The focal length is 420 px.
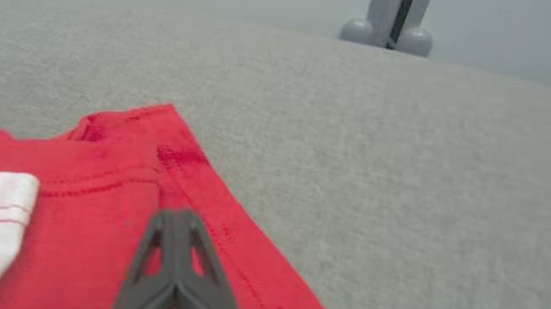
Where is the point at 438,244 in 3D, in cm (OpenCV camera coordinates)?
(6.2, 3.6, 17.5)

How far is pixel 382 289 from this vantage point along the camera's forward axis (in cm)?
15.6

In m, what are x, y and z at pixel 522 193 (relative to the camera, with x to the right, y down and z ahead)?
(0.106, 0.018, 0.204)

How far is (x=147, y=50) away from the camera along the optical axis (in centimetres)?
26.7

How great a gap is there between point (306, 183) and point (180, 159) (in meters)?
0.057

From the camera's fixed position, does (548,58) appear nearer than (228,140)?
No

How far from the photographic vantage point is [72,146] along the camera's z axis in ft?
0.442

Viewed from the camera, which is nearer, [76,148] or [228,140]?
[76,148]

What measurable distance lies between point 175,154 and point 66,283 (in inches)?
3.19

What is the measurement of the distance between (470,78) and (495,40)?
305 mm

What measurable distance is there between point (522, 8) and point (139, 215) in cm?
53.3

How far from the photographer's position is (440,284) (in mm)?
161

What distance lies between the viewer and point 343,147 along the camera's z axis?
0.212 metres

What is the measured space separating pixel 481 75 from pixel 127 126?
0.756 ft

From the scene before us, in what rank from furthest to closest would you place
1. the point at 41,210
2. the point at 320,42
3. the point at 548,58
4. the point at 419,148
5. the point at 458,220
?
1. the point at 548,58
2. the point at 320,42
3. the point at 419,148
4. the point at 458,220
5. the point at 41,210

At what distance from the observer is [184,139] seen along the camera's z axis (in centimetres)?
17.8

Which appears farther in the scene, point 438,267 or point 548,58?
point 548,58

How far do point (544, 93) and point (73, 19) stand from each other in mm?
313

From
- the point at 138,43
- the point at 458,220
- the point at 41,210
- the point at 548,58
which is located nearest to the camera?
the point at 41,210

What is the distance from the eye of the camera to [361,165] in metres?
0.204

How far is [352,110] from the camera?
0.778 ft

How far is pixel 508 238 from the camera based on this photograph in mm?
183

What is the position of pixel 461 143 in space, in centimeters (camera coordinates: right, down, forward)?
(8.9, -0.5, 22.7)
